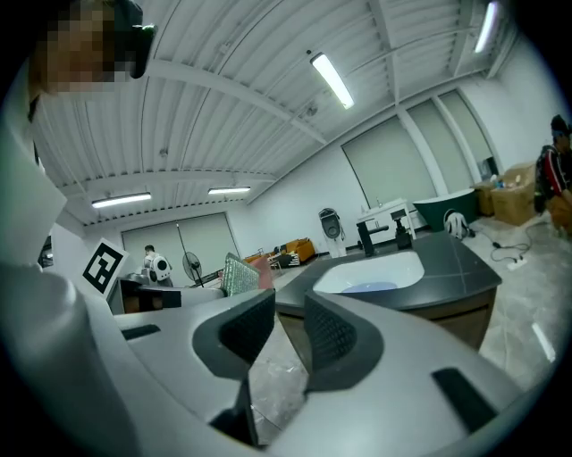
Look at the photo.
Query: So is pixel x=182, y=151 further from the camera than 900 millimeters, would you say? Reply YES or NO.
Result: YES.
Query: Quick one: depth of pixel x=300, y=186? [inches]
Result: The estimated depth of pixel x=300, y=186 from the camera is 147.9 inches.
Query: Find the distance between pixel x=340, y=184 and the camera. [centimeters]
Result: Pixel x=340, y=184 lies at roughly 309.4 centimeters from the camera.
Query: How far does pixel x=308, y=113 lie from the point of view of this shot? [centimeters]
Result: The range from the camera to pixel x=308, y=113 is 162.5 centimeters.
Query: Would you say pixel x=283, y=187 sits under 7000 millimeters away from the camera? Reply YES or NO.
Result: YES.
